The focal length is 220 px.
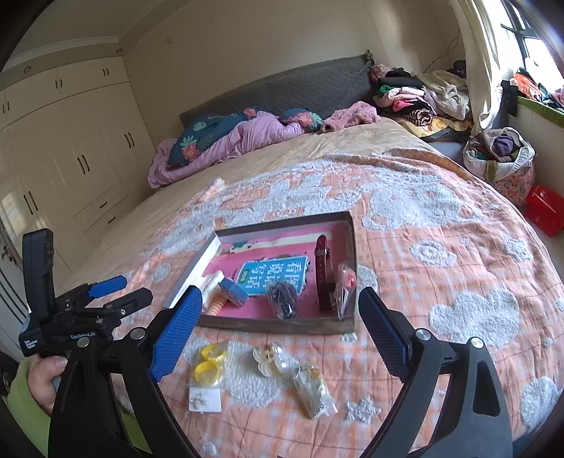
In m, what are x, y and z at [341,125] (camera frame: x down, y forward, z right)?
(-0.708, 1.285, 0.409)

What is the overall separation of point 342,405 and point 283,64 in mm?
2476

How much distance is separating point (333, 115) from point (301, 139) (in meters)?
0.325

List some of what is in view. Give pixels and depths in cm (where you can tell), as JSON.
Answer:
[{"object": "red bin", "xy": [546, 209]}, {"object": "brown watch strap", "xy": [323, 271], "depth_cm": 26.1}, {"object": "shallow box", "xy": [279, 322], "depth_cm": 24.2}, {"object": "earring card", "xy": [204, 400], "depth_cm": 19.1}]

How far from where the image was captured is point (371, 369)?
186 mm

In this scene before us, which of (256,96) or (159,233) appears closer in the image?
(159,233)

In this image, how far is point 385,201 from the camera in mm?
445

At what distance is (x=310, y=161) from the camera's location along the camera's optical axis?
823 mm

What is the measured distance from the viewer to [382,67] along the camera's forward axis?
1328mm

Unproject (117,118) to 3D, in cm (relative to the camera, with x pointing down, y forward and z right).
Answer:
(-143.4, 188.5, -207.2)

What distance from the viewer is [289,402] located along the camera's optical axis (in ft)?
0.603

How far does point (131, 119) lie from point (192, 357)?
10.261 ft

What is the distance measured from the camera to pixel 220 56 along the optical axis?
177.5 centimetres

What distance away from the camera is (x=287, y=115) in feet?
4.805

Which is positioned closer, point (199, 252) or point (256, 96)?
point (199, 252)

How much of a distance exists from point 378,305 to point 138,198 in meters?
2.870

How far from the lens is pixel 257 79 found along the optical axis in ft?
6.167

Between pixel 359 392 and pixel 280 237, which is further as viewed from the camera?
pixel 280 237
